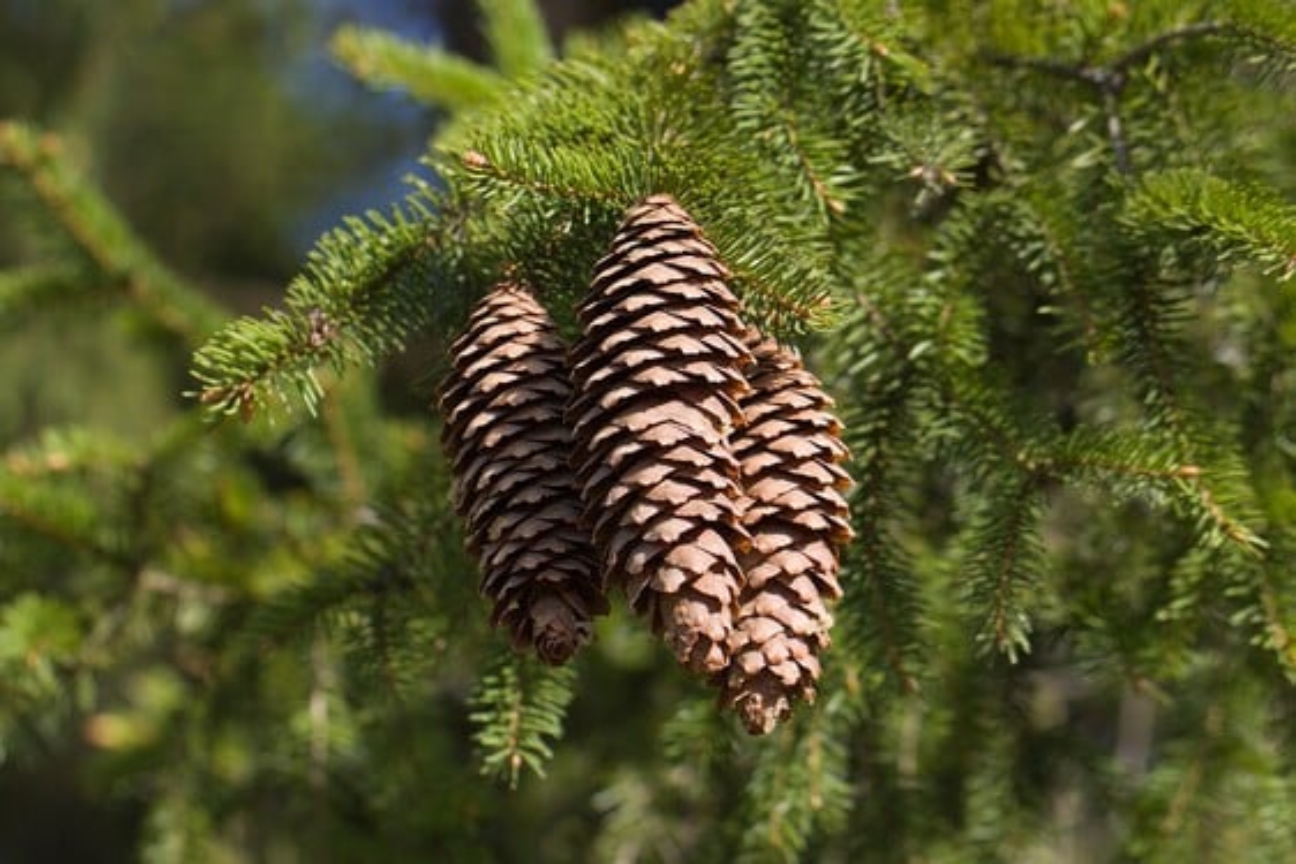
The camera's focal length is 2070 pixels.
| the hanging pine cone located at (665, 427) actual length | 117 millimetres |
| the hanging pine cone located at (665, 427) width across | 42 millimetres |
| viewer distance to the hanging pine cone located at (665, 427) | 513 millimetres |
